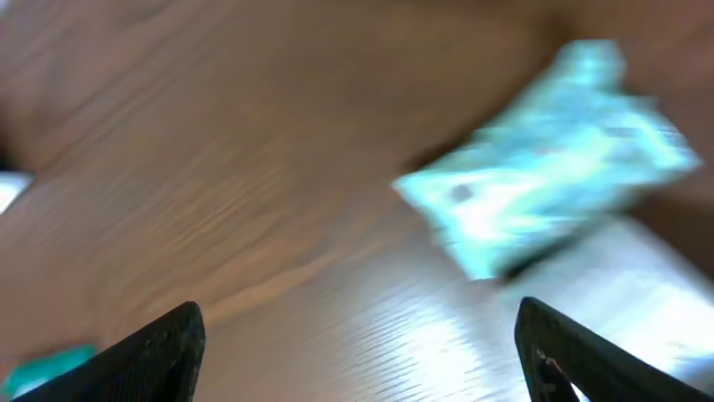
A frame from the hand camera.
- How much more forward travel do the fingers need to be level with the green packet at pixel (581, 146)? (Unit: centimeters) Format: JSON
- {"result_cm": 12}
